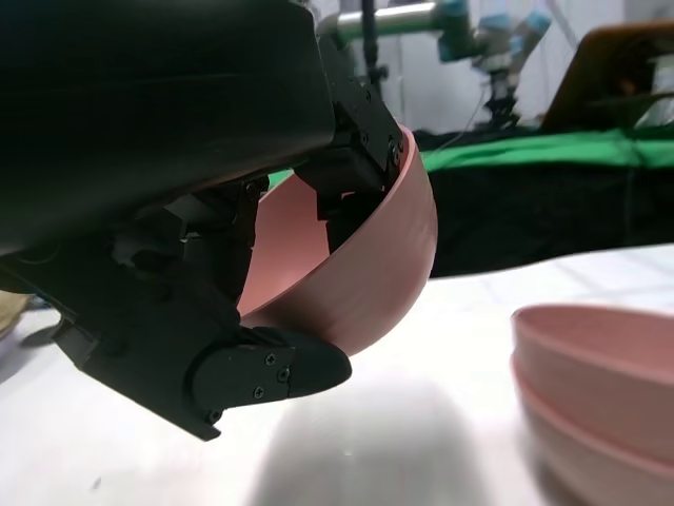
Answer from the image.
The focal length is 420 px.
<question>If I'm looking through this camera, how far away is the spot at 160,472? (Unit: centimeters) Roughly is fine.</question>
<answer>24 cm, roughly.</answer>
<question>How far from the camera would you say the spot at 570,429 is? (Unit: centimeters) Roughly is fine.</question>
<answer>Depth: 16 cm.</answer>
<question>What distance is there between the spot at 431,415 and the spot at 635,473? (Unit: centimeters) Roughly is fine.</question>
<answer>The distance is about 13 cm.</answer>
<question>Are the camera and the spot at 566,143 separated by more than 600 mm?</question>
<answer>yes</answer>
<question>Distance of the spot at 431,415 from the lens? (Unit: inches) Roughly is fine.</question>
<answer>It's roughly 10 in from the lens.</answer>
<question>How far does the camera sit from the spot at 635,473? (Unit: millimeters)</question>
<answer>142 mm, roughly.</answer>
